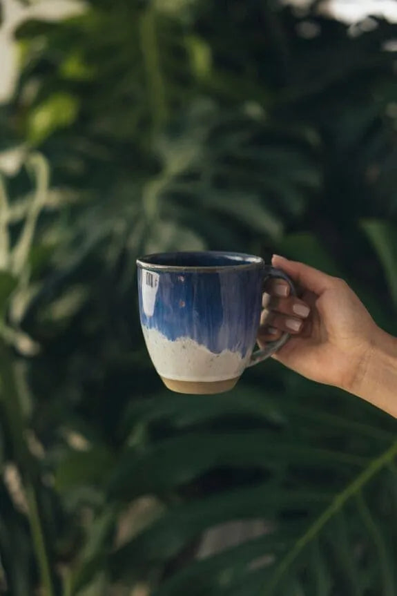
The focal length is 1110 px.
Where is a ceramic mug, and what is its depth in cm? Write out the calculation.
Location: (203, 317)
Edges: (201, 393), (204, 252)
Apparent size = sqrt((204 - 201)**2 + (393 - 252)**2) = 141 px
Real size ~ 9.7 cm
Distance = focal length * real size / apparent size = 1110 * 9.7 / 141 = 76.4 cm
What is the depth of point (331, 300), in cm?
84.6
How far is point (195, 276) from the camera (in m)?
0.75
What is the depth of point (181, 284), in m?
0.75
